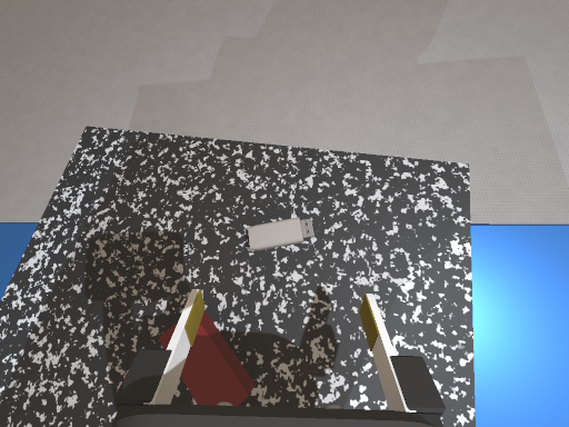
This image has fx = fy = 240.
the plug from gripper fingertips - 6.1 centimeters
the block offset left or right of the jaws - 4.5 centimeters left
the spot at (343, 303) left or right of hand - right
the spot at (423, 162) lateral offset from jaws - 11.5 centimeters right
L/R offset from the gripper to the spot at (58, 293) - 19.2 centimeters left
